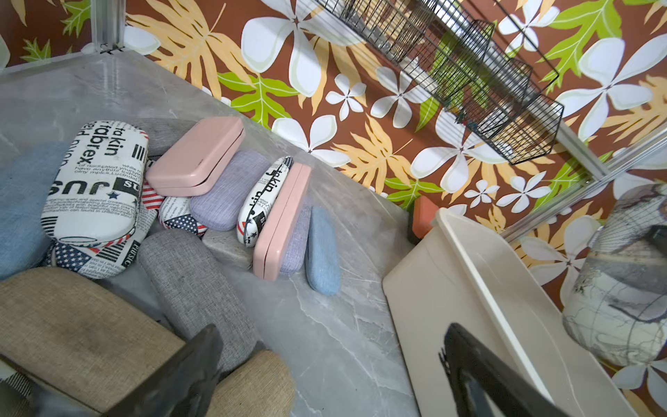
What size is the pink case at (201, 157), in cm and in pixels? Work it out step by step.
True span ≈ 15.5 cm
Endpoints: (162, 195), (241, 120)
Span in pixels = √((241 − 162)² + (195 − 120)²) = 109 px
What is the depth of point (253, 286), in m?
0.314
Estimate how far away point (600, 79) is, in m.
0.524
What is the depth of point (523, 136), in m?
0.597
